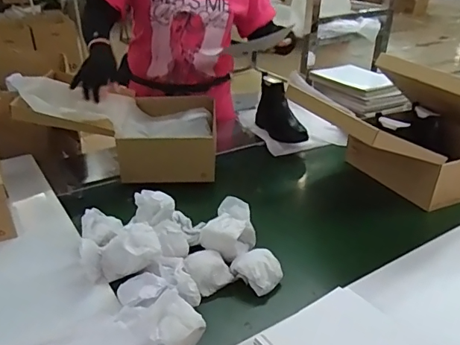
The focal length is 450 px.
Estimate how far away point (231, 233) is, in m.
0.908
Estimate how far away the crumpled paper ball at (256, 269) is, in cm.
88.2
